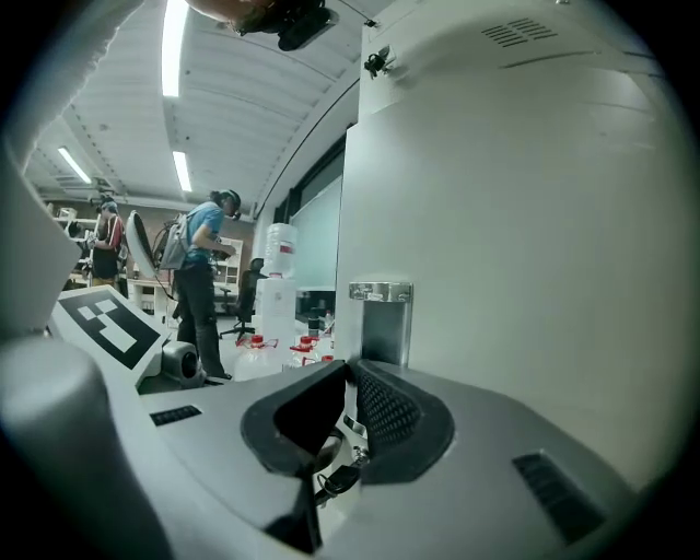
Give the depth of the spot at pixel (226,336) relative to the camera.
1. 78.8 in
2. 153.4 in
1.
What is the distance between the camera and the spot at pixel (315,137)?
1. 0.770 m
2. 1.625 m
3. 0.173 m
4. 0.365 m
2.
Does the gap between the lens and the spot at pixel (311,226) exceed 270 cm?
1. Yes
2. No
2.
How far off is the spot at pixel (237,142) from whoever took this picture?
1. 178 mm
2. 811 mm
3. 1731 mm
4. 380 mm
3.
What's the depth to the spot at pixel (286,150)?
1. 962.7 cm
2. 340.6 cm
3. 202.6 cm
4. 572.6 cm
3.
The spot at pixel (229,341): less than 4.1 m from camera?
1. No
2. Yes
2.
